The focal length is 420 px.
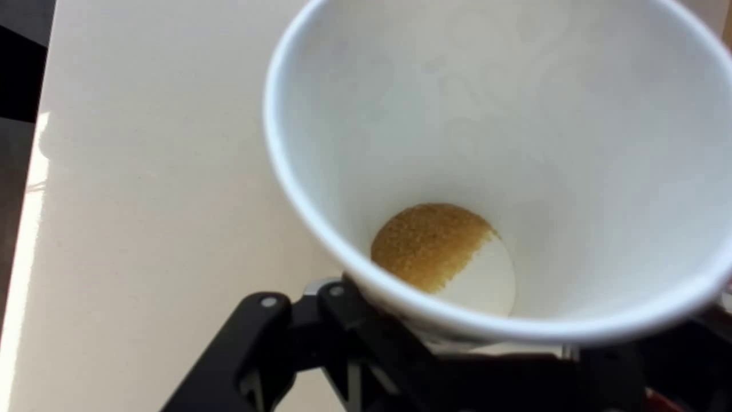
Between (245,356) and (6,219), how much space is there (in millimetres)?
1293

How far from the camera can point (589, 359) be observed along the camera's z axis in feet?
0.28

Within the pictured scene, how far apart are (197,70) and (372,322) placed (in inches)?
8.35

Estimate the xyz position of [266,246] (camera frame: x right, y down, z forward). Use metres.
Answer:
(-0.065, 0.024, 0.267)

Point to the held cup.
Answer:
(542, 171)

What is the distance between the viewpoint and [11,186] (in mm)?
1039

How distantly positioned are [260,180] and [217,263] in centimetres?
5.9

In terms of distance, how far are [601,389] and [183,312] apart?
246 millimetres

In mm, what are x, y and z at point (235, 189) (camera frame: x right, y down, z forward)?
(-82, -12, 260)

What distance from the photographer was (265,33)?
9.97 inches

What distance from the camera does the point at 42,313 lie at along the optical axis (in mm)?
250

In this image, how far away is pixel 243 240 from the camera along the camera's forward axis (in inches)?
10.38

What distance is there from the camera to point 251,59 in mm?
254

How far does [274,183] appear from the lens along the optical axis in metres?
0.26

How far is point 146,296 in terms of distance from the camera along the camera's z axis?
0.847 feet
